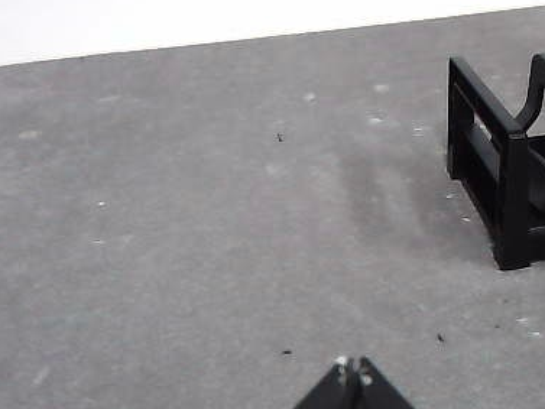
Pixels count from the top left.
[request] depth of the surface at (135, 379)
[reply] The surface at (135, 379) sits 12.0 inches from the camera.
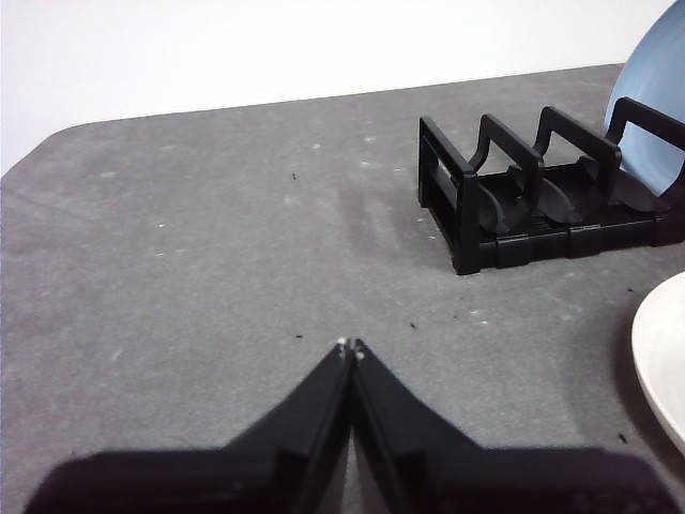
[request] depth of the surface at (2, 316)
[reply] The surface at (2, 316) sits 13.6 inches from the camera.
